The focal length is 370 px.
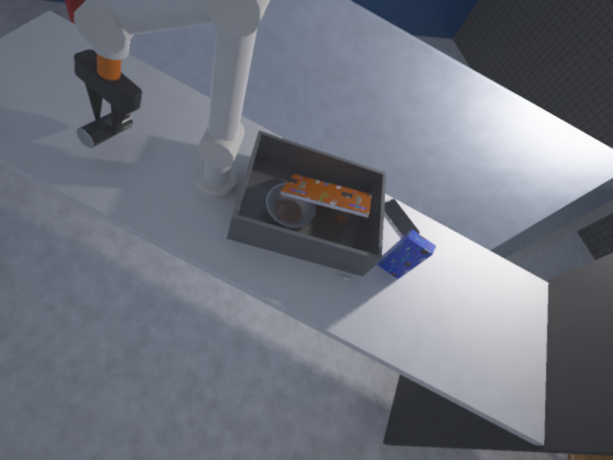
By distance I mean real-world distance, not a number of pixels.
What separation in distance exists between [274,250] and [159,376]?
1.01 m

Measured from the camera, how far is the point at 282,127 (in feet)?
5.50

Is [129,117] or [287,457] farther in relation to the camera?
[287,457]

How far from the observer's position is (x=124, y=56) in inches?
30.41

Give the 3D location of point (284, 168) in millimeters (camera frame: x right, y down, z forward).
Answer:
(-68, -194, 1161)

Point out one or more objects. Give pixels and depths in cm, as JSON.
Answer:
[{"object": "bowl", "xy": [288, 209], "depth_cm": 109.4}, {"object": "phone", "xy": [398, 218], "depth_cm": 120.2}, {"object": "book", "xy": [328, 195], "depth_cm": 102.1}, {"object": "box", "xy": [406, 254], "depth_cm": 99.8}]

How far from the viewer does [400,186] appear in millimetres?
1670

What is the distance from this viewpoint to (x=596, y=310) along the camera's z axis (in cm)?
104.4

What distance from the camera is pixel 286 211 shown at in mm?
1089

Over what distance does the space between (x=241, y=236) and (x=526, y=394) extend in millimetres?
910

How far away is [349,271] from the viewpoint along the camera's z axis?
1.05m

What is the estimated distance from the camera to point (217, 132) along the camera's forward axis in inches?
33.29

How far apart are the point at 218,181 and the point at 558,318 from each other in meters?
1.11

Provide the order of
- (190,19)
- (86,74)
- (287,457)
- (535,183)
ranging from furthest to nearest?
1. (287,457)
2. (535,183)
3. (86,74)
4. (190,19)

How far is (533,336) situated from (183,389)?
138.0cm

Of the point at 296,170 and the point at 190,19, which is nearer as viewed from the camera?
the point at 190,19

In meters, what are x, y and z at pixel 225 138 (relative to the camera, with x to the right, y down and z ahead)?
(-0.188, -0.213, 0.860)

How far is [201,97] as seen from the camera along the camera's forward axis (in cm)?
120.9
